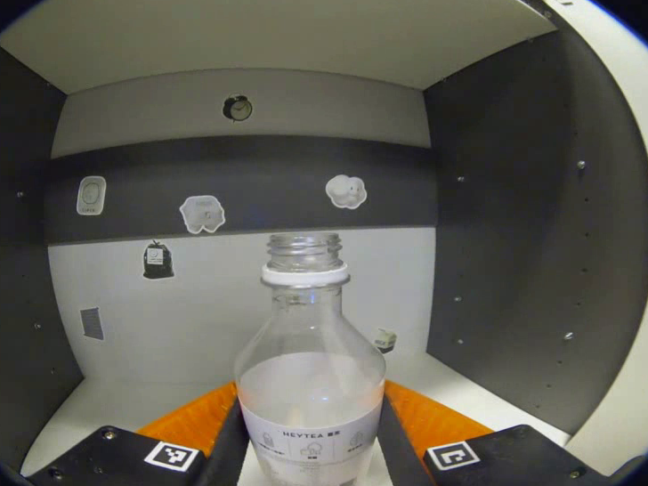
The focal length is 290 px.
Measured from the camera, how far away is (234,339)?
288 mm

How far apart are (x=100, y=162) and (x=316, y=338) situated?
31.1cm

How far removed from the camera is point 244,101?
10.84 inches

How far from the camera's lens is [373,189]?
32.0cm

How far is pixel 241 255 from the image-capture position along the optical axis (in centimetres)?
28.4

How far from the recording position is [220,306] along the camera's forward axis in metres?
0.281

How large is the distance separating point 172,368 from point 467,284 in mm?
363

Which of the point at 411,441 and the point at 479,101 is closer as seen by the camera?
the point at 411,441

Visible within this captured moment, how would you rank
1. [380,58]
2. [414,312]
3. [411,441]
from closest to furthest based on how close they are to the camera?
[411,441]
[380,58]
[414,312]

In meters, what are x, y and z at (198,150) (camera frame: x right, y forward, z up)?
(-0.129, 0.264, 0.111)

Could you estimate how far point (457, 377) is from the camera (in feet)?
0.952

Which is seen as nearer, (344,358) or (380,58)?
(344,358)

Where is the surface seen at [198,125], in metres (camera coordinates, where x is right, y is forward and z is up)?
(-0.134, 0.263, 0.146)

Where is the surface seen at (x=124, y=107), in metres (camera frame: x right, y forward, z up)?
(-0.227, 0.234, 0.184)

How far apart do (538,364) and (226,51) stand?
0.477 m

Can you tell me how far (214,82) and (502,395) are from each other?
0.511 metres

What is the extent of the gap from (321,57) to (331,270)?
11.93 inches

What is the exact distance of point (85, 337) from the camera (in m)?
0.233

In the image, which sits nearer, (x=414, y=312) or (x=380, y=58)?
(x=380, y=58)

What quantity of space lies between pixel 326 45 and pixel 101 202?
1.011 ft

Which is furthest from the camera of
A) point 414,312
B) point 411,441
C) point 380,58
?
point 414,312

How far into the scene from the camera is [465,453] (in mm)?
55

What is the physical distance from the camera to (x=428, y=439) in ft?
0.239
